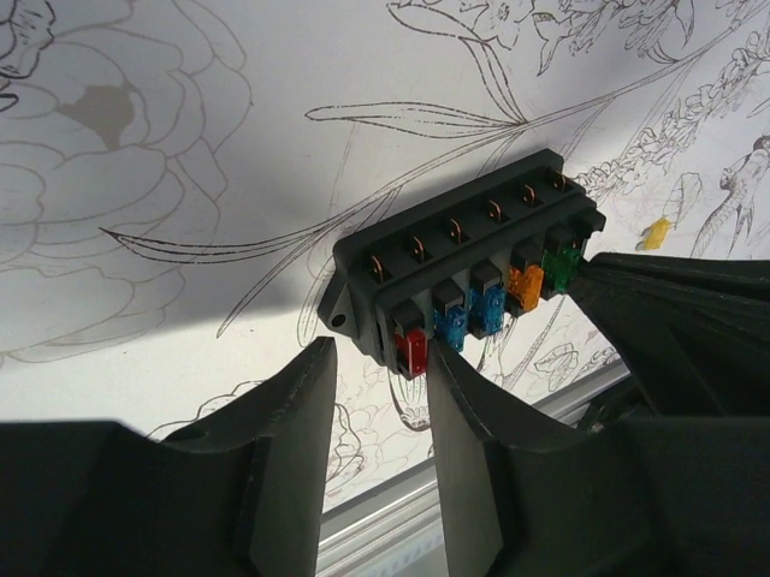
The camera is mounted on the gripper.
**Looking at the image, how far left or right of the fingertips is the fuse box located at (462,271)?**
right 3.0cm

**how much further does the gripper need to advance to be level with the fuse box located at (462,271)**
1.7cm

